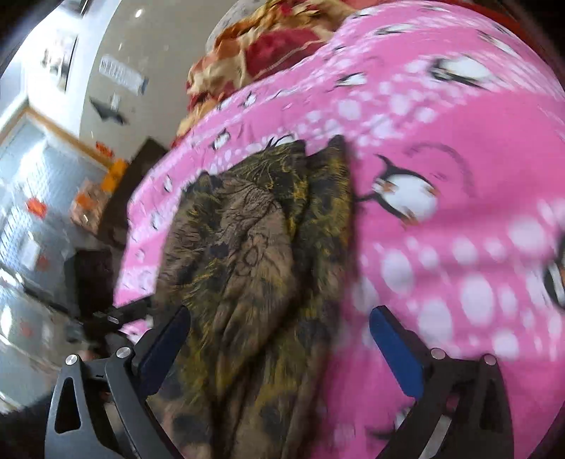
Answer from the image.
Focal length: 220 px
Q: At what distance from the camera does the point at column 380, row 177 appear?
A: 12.4 centimeters
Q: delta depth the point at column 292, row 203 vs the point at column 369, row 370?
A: 6.1 centimeters
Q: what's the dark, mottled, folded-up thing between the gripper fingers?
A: a crumpled dark cloth
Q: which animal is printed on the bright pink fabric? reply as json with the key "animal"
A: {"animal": "penguin"}
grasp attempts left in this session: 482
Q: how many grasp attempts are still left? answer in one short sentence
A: there are 482 grasp attempts left.
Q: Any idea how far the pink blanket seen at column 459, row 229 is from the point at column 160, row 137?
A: 201.3 centimeters
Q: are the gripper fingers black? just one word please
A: yes
